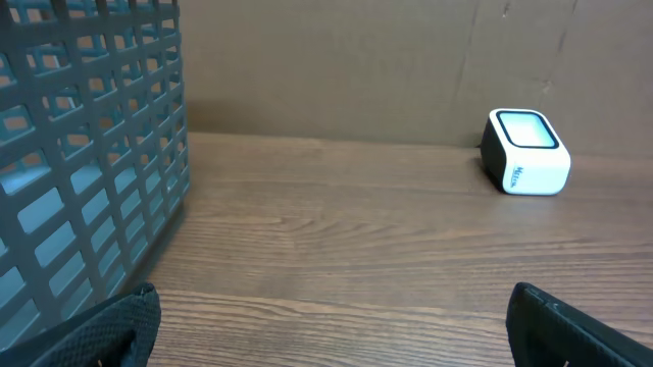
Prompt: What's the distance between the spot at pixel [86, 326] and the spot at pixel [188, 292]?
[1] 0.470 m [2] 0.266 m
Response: [2] 0.266 m

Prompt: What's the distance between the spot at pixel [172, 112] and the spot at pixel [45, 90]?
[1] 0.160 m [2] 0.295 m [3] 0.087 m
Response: [1] 0.160 m

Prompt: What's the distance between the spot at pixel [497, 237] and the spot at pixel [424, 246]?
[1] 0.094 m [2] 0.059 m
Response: [1] 0.094 m

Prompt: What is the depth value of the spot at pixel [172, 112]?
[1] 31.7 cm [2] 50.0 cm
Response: [1] 31.7 cm

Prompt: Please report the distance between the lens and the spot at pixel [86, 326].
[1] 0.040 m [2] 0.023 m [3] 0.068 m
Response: [3] 0.068 m

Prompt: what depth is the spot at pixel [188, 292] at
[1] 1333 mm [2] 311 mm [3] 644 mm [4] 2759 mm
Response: [2] 311 mm

